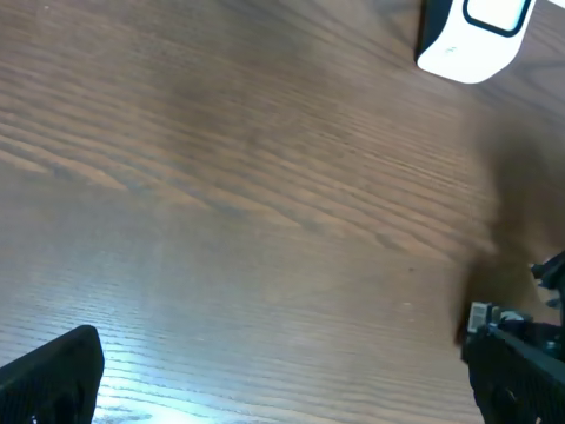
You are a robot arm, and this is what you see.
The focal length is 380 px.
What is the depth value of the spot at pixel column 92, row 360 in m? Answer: Around 0.095 m.
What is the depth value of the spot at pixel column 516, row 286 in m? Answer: Around 0.441 m.
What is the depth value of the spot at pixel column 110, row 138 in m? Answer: Around 0.329 m.
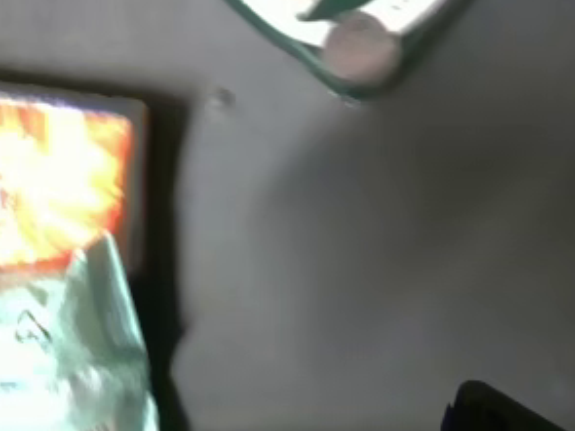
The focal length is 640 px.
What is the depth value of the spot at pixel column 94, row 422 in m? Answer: Around 0.173 m.
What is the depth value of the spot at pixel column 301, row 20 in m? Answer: Around 0.159 m.
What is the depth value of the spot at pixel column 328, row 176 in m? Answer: Around 0.187 m.
